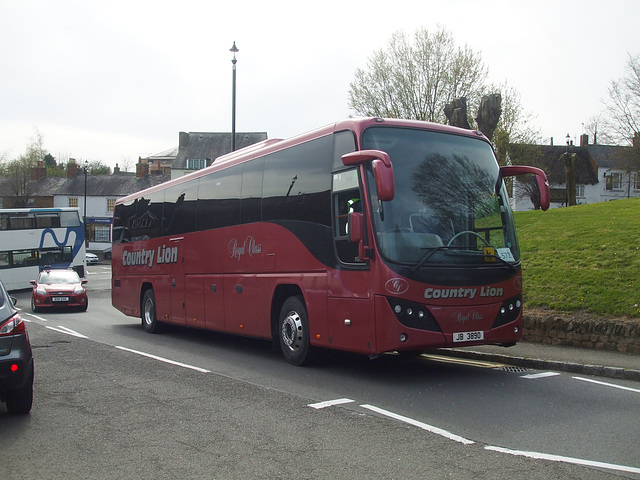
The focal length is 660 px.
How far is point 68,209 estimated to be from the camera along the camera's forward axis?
1623 inches

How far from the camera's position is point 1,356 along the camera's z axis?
6801mm

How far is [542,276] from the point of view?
14812mm

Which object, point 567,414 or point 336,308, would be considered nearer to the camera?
point 567,414

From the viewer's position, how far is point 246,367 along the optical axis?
1095 cm

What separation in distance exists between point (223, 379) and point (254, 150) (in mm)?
5005

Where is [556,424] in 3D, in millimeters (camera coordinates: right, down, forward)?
(2368, 1847, 6645)

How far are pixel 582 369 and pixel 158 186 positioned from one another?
11928 millimetres

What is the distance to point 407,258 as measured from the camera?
8.74 meters

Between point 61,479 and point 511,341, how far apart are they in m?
6.55

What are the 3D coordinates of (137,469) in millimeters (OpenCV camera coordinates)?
(-1489, 1872, 5414)

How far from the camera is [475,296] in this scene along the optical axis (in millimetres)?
9141

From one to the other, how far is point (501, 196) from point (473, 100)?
36659mm

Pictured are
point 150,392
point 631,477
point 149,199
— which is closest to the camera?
point 631,477

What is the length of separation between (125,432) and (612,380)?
6.62 metres

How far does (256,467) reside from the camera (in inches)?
212

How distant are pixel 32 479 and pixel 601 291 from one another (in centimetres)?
1089

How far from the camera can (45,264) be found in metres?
40.2

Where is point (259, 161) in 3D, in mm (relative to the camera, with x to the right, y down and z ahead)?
(-1130, -1467, 12398)

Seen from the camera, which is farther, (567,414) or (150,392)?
(150,392)

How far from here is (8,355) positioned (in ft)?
22.5

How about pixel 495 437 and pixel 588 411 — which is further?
pixel 588 411

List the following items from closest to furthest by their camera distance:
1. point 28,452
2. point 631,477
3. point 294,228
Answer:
point 631,477 < point 28,452 < point 294,228
